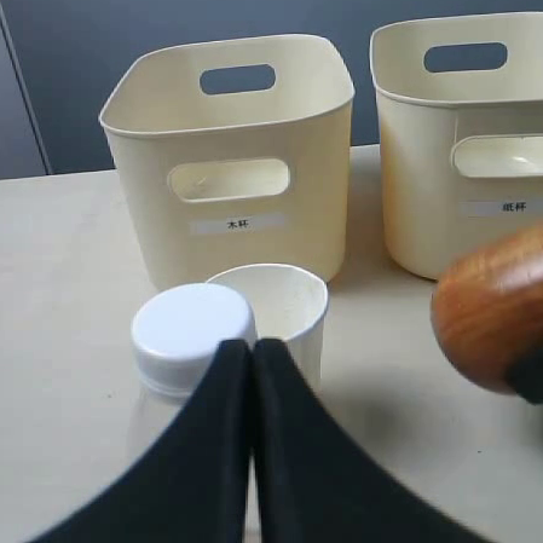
Straight-line range from the fingertips to the paper cup at (276, 313): 0.227 m.
Taken left-right from the claw, the wooden cup at (507, 304) is located 0.116 m right.
Along the gripper's pointing direction, the wooden cup at (507, 304) lies ahead of the fingertips by 0.137 m.
